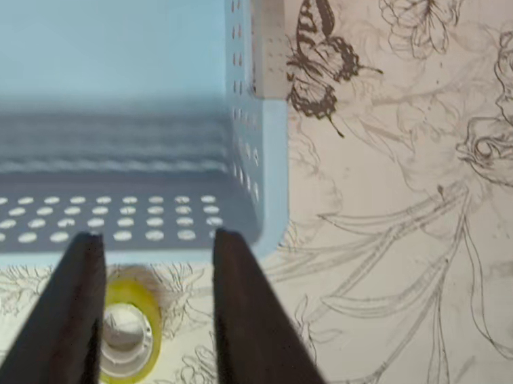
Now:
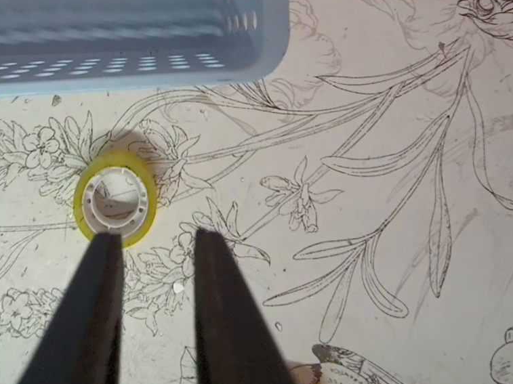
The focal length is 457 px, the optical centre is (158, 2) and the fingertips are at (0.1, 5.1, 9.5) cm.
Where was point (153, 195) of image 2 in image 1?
[157, 328]
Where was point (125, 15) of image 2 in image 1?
[135, 149]
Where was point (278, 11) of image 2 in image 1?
[278, 186]
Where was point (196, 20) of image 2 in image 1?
[202, 156]
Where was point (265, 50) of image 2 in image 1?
[267, 229]
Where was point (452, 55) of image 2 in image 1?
[450, 198]
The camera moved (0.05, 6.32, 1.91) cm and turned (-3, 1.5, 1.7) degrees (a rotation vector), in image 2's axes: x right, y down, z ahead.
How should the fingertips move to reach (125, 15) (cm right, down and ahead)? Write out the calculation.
In image 1: (135, 149)
Lens distortion: small, but non-square pixels can throw off triangulation
Depth ≈ 26.9 cm
Right of the camera = (x - centre x) · depth / focal length = (125 - 158) · 26.9 / 457 = -1.9 cm
Down from the camera = (y - centre y) · depth / focal length = (15 - 2) · 26.9 / 457 = 0.8 cm
Offset = (right, down, depth) - fingertips = (-1.9, 0.8, 26.9) - (0.1, 5.1, 9.5) = (-2.0, -4.3, 17.4) cm
If I closed now, would that point be between the fingertips? no
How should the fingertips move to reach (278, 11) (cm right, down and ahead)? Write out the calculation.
In image 1: (278, 186)
Lens distortion: small, but non-square pixels can throw off triangulation
Depth ≈ 19.0 cm
Right of the camera = (x - centre x) · depth / focal length = (278 - 158) · 19.0 / 457 = 5.0 cm
Down from the camera = (y - centre y) · depth / focal length = (11 - 2) · 19.0 / 457 = 0.4 cm
Offset = (right, down, depth) - fingertips = (5.0, 0.4, 19.0) - (0.1, 5.1, 9.5) = (4.9, -4.7, 9.5) cm
If I closed now, would that point be between the fingertips? no
